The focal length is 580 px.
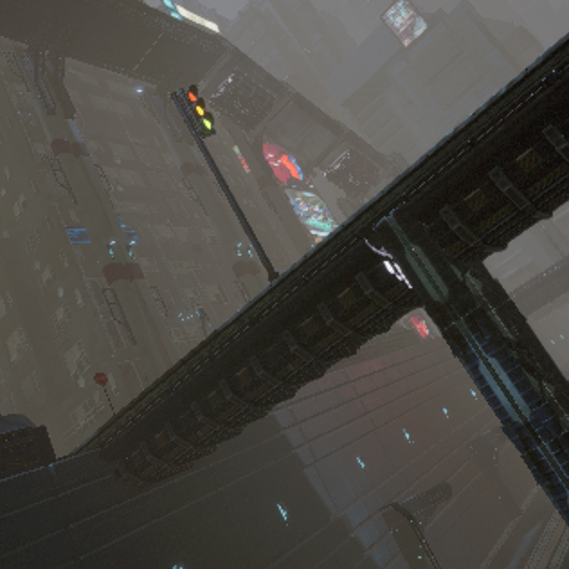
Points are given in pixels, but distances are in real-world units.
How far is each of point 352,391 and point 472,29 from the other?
5770 centimetres

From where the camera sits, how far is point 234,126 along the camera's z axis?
52002 millimetres

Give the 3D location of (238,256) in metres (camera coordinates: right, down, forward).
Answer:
(-3.15, -2.15, 40.24)

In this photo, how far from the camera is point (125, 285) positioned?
31.2 meters

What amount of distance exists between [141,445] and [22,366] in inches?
889

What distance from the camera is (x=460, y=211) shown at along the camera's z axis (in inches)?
494

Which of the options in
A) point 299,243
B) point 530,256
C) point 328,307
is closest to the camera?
point 328,307

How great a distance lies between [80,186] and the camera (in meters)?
33.0

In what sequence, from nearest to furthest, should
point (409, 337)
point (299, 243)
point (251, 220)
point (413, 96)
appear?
point (409, 337) → point (299, 243) → point (251, 220) → point (413, 96)

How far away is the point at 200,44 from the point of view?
42344 mm

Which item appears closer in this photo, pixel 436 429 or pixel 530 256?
pixel 436 429

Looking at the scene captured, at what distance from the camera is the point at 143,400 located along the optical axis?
18175 mm

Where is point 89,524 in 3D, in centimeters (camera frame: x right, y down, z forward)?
(-585, 709, 1836)

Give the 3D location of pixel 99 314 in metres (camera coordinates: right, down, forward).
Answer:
(-11.19, 1.60, 35.72)

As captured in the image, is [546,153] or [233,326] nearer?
[546,153]

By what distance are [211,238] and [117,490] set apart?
3433cm

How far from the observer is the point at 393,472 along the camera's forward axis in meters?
31.6

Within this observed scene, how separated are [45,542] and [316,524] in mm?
11658

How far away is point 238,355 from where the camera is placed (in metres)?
16.3

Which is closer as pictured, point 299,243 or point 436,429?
point 436,429

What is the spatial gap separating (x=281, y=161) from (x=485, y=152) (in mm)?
59227

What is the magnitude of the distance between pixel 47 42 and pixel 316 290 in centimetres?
2949

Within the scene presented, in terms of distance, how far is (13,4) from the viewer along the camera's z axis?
32380 mm
